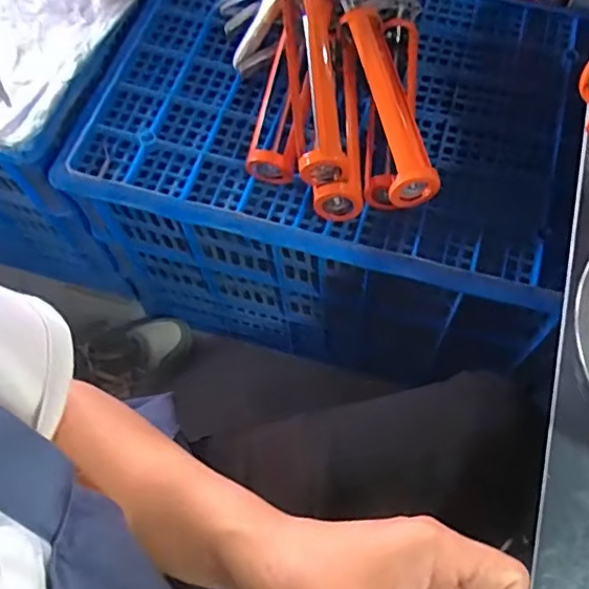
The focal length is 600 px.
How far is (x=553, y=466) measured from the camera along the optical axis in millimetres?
373

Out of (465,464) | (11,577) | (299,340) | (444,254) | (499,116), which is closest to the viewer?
(11,577)

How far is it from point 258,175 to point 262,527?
1.627 ft

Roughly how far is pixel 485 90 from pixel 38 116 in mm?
555

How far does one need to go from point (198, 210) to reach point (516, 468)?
17.21 inches

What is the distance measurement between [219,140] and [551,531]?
573 millimetres

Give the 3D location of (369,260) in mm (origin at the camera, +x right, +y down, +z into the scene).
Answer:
(85, -37, 653)

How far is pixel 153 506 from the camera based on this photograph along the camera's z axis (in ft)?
0.997

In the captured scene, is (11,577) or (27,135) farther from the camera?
(27,135)

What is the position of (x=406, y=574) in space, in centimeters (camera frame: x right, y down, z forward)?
(4.7, 11.6, 24.1)

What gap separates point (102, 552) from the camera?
272 millimetres

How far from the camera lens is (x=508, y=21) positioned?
790mm

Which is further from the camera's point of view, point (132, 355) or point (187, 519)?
point (132, 355)

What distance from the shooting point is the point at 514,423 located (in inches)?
18.64

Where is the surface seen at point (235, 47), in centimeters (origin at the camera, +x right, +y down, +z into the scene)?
(-7.4, -32.3, 79.7)

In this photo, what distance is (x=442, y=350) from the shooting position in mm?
796

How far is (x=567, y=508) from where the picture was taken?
1.183 ft

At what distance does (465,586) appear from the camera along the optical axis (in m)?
0.246

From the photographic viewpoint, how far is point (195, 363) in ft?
3.254

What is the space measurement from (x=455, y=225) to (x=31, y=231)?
66.7 centimetres

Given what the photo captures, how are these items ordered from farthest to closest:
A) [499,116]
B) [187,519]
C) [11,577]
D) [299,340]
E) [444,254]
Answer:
[299,340]
[499,116]
[444,254]
[187,519]
[11,577]

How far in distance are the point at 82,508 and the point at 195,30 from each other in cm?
71.9

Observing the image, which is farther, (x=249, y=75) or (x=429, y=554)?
(x=249, y=75)
